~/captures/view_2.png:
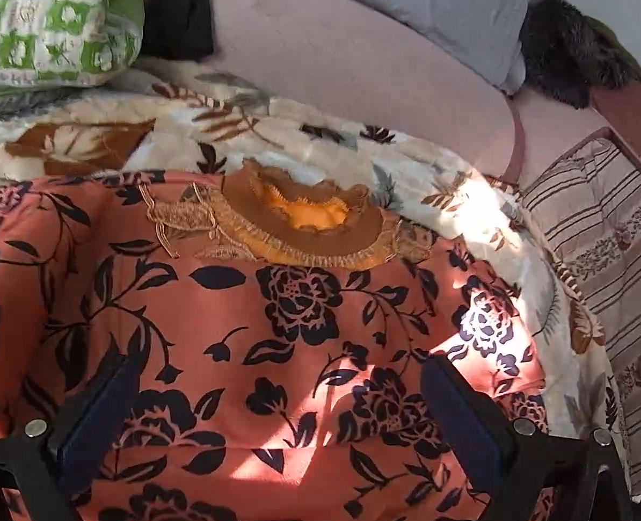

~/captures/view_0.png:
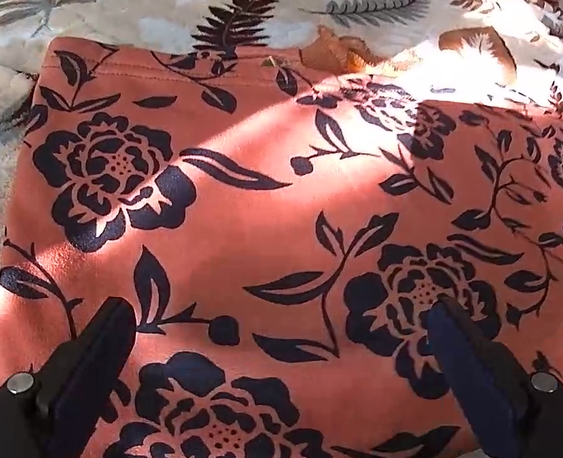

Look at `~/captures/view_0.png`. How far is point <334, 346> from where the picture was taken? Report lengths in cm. 14.3 cm
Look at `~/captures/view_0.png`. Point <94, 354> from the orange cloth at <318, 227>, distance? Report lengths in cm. 11.1 cm
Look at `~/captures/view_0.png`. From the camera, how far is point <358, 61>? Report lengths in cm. 27.7 cm
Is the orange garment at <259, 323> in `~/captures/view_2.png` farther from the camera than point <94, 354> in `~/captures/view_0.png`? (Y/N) Y
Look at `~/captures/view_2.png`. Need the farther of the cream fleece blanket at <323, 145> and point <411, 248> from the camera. the cream fleece blanket at <323, 145>
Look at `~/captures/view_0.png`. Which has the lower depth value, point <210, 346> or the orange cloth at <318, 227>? point <210, 346>
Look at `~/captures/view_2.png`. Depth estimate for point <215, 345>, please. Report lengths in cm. 17.4 cm
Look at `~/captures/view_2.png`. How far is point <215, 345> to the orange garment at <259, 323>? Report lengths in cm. 3.2 cm
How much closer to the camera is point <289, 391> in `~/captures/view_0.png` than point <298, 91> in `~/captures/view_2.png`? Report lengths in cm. 27.9 cm
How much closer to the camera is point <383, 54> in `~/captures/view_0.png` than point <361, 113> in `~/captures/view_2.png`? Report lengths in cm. 13.4 cm
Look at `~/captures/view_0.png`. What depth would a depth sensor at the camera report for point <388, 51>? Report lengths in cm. 32.9 cm
